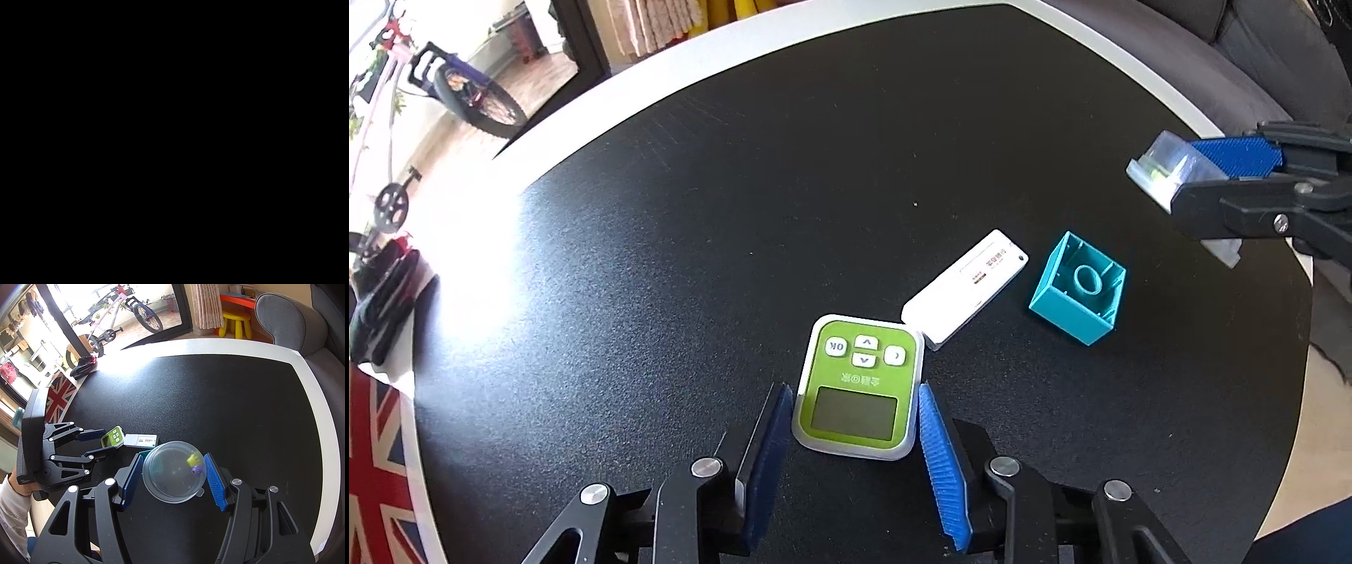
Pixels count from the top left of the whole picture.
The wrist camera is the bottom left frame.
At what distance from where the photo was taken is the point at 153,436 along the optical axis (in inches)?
7.73

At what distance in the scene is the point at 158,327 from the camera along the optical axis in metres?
1.303

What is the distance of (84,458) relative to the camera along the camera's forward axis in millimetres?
153

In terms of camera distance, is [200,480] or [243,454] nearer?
[200,480]

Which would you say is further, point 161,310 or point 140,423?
point 161,310

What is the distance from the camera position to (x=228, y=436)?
0.583 ft

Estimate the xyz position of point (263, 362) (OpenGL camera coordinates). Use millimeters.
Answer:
(208, 140, -228)

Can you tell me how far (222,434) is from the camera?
182 millimetres

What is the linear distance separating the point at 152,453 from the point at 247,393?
191 mm

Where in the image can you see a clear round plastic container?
(174, 471)

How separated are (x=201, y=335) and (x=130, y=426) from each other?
1345 millimetres

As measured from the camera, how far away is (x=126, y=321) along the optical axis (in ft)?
4.008

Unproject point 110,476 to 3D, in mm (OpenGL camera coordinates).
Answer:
(-102, -88, -191)

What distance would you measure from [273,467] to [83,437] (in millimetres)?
304

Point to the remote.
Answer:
(112, 439)

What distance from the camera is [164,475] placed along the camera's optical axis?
101 millimetres

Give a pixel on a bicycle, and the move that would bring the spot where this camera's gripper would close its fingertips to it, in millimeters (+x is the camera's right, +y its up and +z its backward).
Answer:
(109, 335), offset (-689, 996, -966)

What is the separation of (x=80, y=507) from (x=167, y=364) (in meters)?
0.305

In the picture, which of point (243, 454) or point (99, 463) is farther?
point (99, 463)

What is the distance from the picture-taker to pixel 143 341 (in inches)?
43.95
